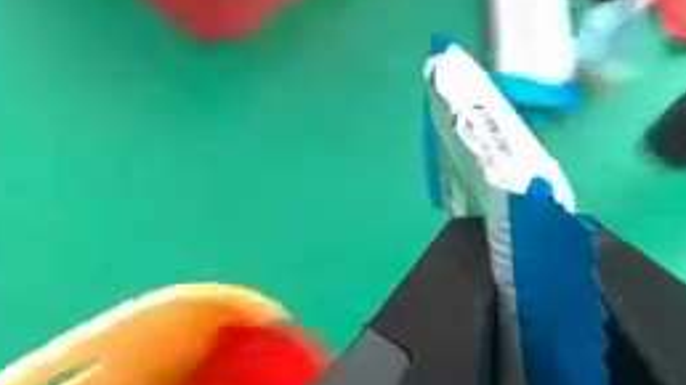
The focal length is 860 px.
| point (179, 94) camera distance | 298 mm. |
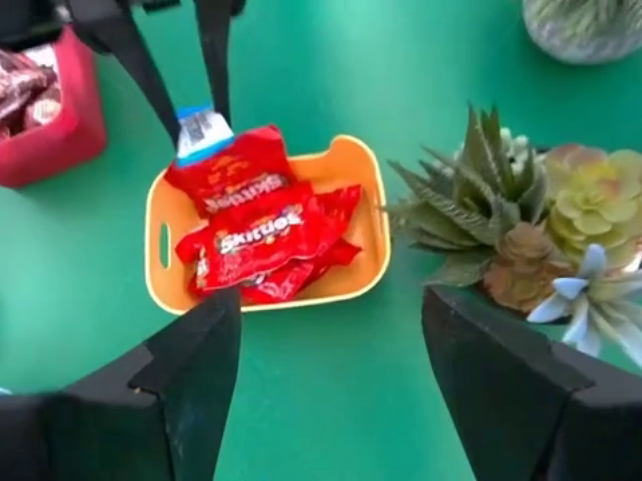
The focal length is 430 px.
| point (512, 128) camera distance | 324 mm. |
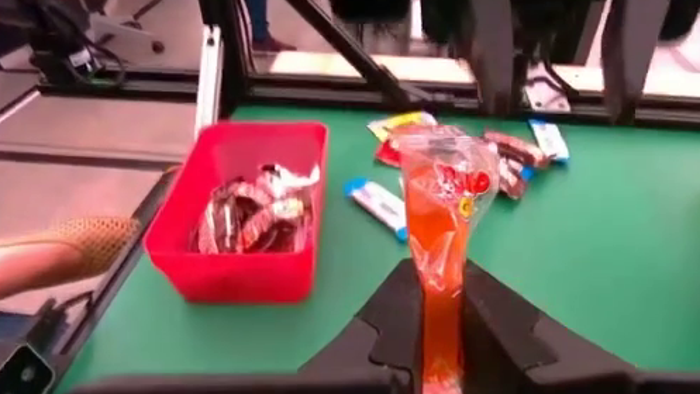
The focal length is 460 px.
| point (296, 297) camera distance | 379 mm. |
